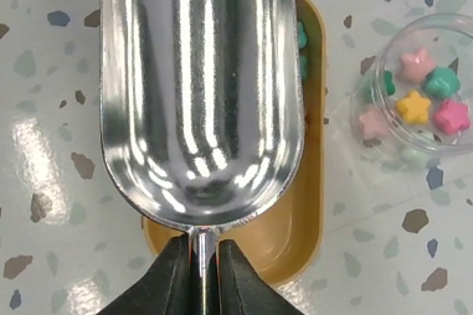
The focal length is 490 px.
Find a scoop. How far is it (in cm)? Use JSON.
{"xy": [204, 117], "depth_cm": 13.8}
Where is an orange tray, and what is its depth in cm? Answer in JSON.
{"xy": [281, 241], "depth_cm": 31.5}
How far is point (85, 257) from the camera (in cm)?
31.4
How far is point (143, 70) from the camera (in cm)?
14.1
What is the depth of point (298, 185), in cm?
31.8
